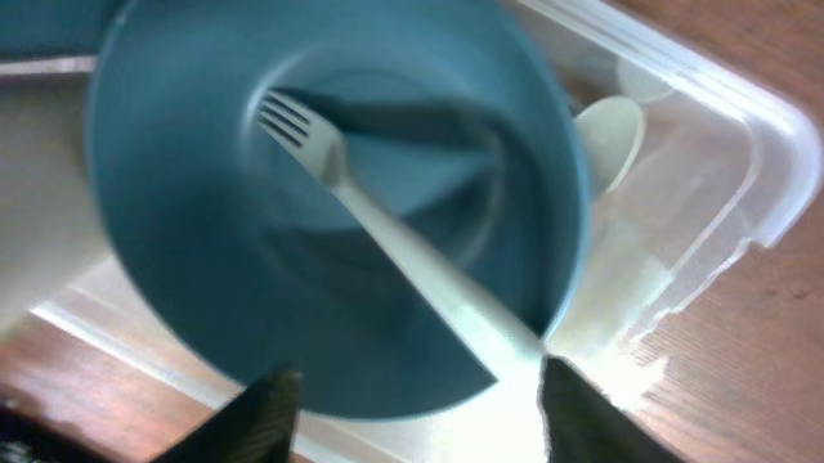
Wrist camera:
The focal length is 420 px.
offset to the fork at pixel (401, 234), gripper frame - 0.003 m left, then 0.004 m up, then 0.071 m forward
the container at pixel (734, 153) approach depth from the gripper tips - 0.114 m
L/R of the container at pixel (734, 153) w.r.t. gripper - Right
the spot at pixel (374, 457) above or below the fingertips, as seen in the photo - Below
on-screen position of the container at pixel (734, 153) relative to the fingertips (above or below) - Above
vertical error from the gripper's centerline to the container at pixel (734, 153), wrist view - 0.025 m up
